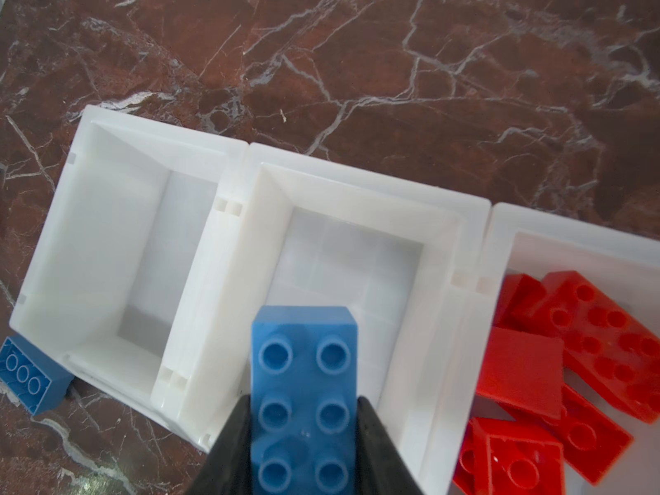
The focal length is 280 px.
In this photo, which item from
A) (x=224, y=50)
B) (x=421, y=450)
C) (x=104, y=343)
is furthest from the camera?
(x=224, y=50)

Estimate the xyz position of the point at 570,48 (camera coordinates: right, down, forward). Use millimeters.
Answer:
(165, -129, 215)

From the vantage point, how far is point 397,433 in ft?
0.42

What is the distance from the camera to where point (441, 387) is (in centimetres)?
12.3

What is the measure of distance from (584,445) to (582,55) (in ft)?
0.76

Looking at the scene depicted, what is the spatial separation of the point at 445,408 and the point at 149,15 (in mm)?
393

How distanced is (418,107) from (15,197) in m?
0.40

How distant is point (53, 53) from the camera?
0.28m

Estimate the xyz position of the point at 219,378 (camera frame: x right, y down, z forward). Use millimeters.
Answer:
(-68, 75, 163)

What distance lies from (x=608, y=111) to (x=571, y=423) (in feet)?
0.61

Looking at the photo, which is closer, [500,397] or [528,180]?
[500,397]

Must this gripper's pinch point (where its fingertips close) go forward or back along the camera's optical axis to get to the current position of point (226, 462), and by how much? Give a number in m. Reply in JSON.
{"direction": "back", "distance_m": 0.031}

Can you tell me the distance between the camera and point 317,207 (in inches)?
7.99

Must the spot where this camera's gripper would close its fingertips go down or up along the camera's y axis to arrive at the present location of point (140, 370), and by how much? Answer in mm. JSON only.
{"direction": "down", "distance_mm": 35}

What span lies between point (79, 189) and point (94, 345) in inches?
4.55

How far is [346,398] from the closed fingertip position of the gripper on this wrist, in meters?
0.03

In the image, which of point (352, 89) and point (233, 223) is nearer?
point (233, 223)

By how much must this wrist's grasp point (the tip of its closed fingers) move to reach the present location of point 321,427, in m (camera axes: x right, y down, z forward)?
(0.009, -0.006, -0.019)

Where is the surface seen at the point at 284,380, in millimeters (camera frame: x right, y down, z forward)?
(-13, 34, 75)

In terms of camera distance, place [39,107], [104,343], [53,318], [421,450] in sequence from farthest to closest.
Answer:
[39,107]
[104,343]
[53,318]
[421,450]

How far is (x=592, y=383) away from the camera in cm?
15.4

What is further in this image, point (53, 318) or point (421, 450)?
point (53, 318)

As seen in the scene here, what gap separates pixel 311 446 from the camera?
0.249 feet

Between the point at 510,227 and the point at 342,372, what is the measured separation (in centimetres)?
9.8

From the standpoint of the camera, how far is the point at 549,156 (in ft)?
0.68

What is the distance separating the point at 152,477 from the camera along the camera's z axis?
209mm

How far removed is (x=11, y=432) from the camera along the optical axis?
22.9 cm
